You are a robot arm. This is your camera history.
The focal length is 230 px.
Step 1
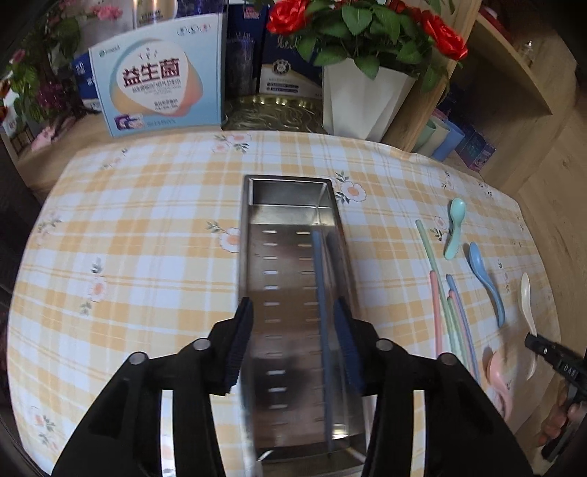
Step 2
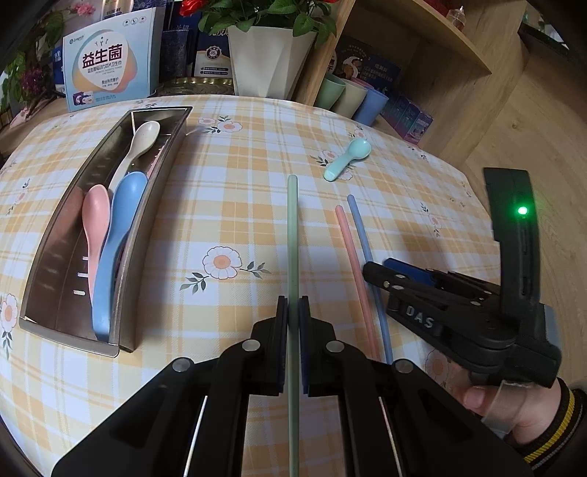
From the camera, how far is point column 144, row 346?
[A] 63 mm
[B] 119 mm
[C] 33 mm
B

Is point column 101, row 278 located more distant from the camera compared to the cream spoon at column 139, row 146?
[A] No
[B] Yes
A

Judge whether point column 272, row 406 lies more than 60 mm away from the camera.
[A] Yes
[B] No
A

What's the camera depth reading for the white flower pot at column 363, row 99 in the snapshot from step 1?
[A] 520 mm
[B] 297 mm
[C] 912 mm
B

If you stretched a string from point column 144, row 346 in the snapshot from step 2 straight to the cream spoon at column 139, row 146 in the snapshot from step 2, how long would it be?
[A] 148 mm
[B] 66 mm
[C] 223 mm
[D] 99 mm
C

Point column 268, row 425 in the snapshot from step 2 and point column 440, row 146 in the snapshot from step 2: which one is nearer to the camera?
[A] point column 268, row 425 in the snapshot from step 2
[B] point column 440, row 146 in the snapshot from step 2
A

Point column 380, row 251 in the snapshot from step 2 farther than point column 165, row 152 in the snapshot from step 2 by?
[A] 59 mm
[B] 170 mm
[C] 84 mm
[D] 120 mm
A

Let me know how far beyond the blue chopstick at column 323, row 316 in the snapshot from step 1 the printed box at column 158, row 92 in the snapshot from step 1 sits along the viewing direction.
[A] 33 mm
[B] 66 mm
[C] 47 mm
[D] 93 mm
D

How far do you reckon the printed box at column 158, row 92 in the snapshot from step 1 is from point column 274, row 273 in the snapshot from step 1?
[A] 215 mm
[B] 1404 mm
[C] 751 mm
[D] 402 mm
D

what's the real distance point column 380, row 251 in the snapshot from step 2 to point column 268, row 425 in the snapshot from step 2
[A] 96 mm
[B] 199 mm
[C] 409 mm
B

